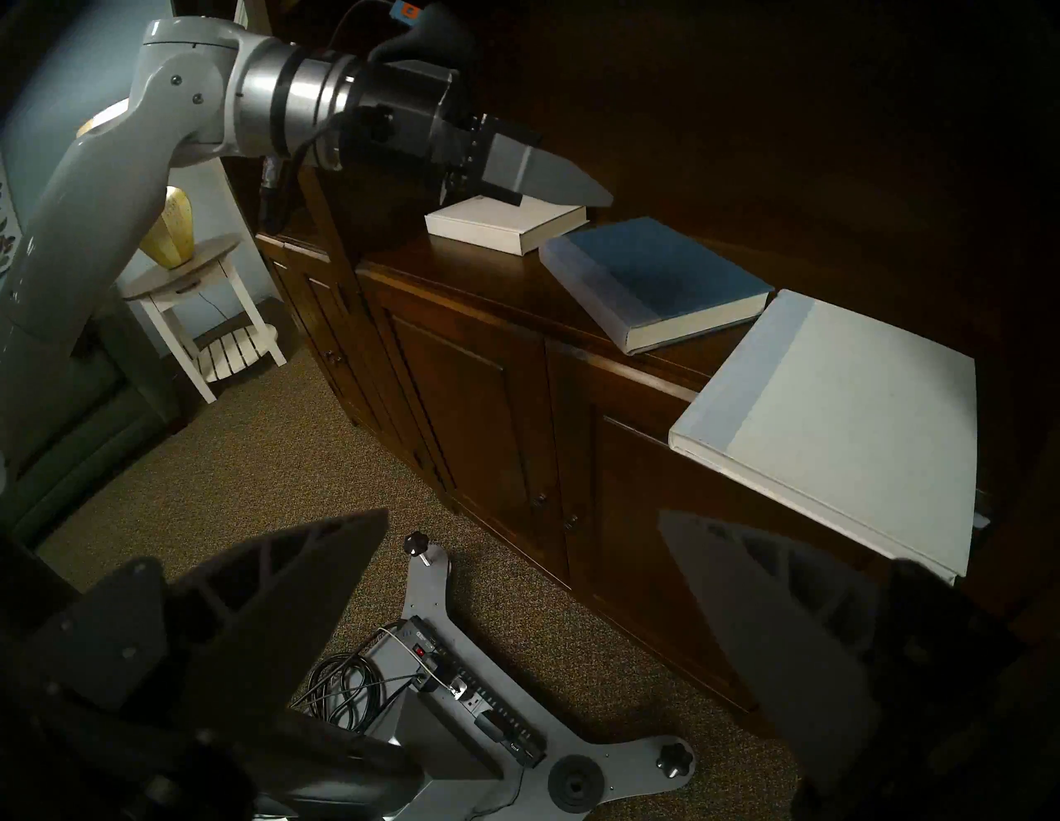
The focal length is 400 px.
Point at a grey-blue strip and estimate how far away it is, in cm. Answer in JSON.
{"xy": [730, 394], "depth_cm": 28.5}
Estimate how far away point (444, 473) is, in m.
0.98
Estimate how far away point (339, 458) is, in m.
1.41
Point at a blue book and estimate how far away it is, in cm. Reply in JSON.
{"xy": [656, 289], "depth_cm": 38.7}
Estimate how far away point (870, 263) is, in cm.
40.6
